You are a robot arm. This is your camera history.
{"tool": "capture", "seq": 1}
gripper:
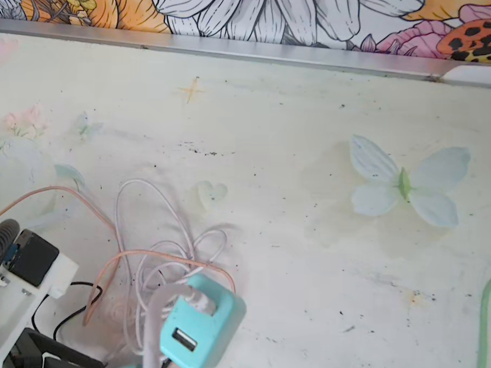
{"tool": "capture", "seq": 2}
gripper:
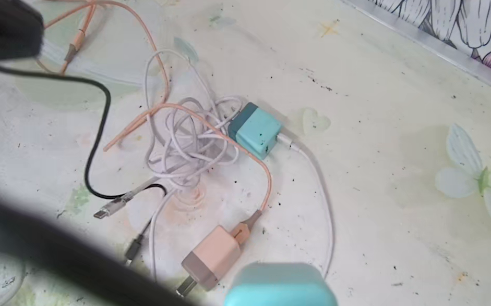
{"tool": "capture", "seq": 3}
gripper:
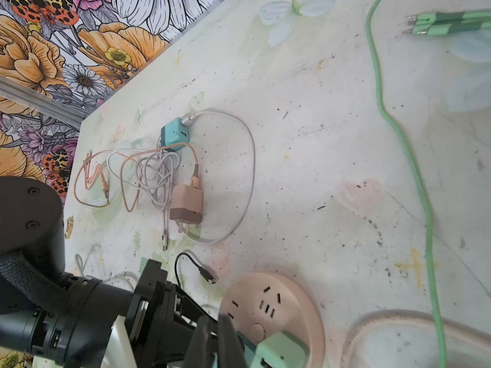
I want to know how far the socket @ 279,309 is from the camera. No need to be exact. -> About 9 inches
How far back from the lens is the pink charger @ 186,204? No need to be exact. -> About 13 inches
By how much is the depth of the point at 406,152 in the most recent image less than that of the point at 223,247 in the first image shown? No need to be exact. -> 6 inches
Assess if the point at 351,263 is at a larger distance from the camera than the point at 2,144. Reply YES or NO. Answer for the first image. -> NO
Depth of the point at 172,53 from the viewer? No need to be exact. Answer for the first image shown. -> About 20 inches
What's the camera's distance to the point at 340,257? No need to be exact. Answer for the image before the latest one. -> About 13 inches
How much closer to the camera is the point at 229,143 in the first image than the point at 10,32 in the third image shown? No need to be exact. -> 3 inches
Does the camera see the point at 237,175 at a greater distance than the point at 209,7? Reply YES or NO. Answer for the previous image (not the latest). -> NO
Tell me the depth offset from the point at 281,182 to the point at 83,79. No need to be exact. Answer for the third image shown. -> About 15 inches
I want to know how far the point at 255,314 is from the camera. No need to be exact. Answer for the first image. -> About 14 inches
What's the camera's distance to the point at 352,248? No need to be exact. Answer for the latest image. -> About 9 inches
